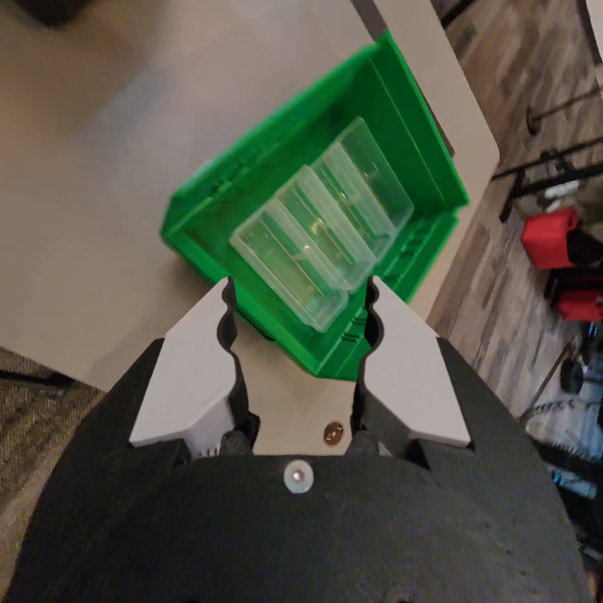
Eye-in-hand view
[request] Looking at this photo, would you say the surface at (405, 367) is nearer to the camera than the bin at (287, 156)? (Y/N)
[reply] Y
[request] How far is it from the drawers at (321, 222) over to the surface at (44, 304)?
[reply] 27.9 cm
[request] what is distance of the drawers at (321, 222) to the camera
[reply] 31.9 cm
[request] I want to know how far the surface at (7, 76) is from the camera.
[reply] 19.3 cm
[request] how far is the bin at (287, 156) from the surface at (377, 239) in real life
[reply] 16.2 cm
[request] Camera distance of the surface at (377, 239)?
[reply] 36.0 cm
